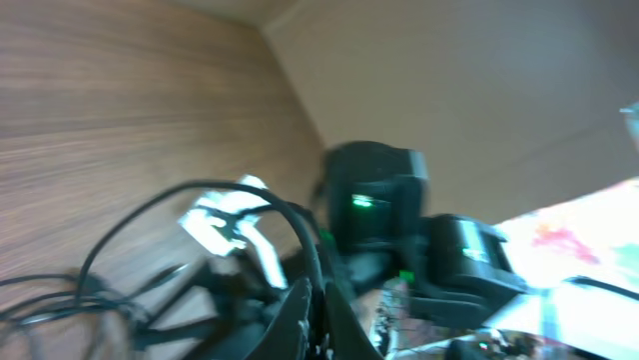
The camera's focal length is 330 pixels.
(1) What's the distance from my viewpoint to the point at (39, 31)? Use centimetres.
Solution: Maybe 36.4cm.
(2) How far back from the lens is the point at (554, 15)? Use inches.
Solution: 27.2in.
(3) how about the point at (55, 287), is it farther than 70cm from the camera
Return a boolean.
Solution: False
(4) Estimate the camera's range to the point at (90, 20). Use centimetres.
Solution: Close to 42.7cm.
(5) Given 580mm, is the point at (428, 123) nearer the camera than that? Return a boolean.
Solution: False
